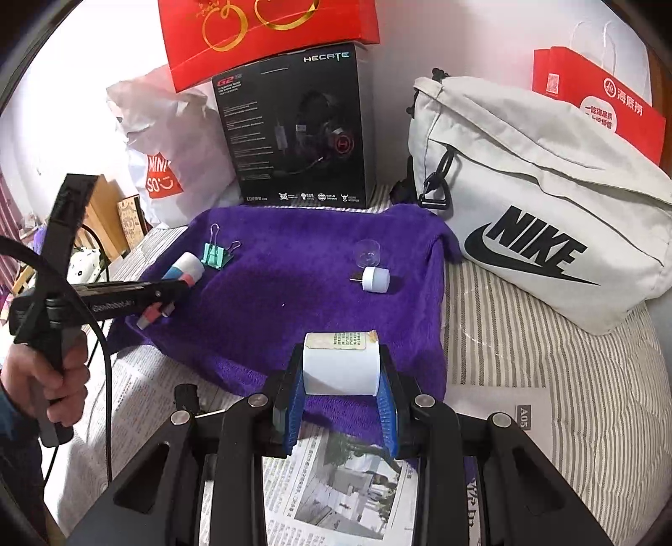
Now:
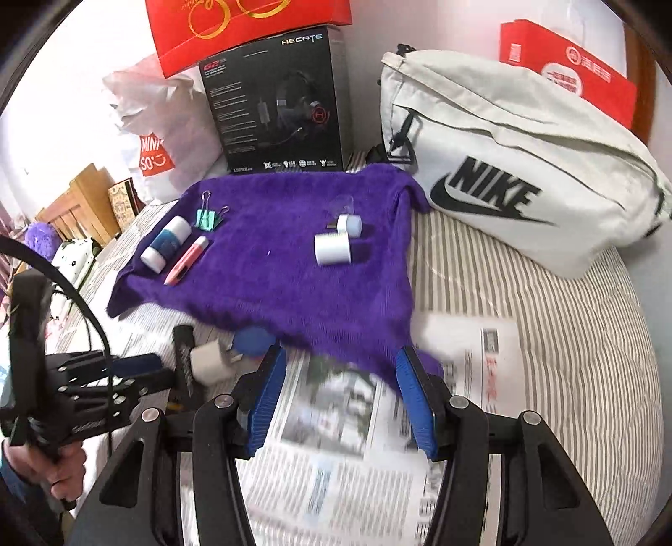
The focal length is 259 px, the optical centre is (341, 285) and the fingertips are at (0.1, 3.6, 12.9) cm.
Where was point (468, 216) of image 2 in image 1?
[504, 270]
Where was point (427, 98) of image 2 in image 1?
[466, 133]
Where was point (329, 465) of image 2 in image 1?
[346, 545]
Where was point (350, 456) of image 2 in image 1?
[369, 538]
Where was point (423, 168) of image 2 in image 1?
[458, 215]
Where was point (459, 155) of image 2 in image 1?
[502, 204]
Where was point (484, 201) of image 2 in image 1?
[524, 256]
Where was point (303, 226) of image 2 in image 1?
[323, 270]
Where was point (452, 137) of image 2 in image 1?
[495, 182]
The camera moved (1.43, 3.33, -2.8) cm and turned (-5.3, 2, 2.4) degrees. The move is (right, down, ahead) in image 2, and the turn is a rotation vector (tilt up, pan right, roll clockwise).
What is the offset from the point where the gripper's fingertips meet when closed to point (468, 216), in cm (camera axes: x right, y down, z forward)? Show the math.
Match in image 1: (504, 270)
Lens distortion: too large to triangulate
Depth ≈ 25.3 cm
Right of the camera ≈ 13.9 cm
Down from the camera ≈ -7.7 cm
From the fingertips = (right, down, depth) - fingertips = (13.9, -7.7, 25.3) - (0.1, 3.6, 12.9) = (13.8, -11.3, 12.4) cm
Between the fingers? no
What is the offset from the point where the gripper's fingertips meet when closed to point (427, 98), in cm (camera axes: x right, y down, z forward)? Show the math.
Match in image 1: (466, 133)
Lens distortion: too large to triangulate
Depth ≈ 21.0 cm
Right of the camera ≈ 9.1 cm
Down from the camera ≈ -19.8 cm
From the fingertips = (right, down, depth) - fingertips = (9.1, -19.8, 21.0) - (0.1, 3.6, 12.9) = (9.0, -23.4, 8.1) cm
Between the fingers? no
